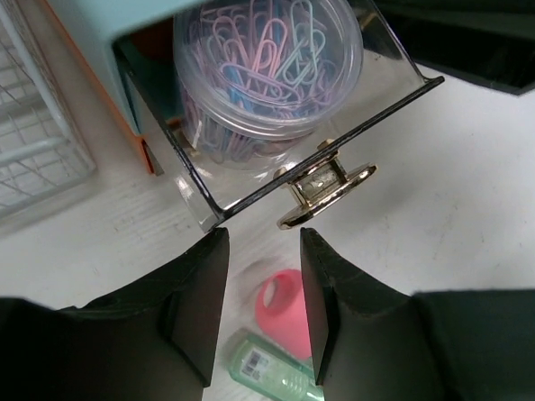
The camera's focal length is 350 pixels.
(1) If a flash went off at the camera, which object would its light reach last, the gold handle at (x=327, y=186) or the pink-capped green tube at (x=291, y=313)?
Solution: The pink-capped green tube
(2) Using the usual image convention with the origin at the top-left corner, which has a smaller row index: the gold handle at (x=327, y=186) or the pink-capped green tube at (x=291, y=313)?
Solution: The gold handle
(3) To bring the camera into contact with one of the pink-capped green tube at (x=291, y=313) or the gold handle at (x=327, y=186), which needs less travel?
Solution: The gold handle
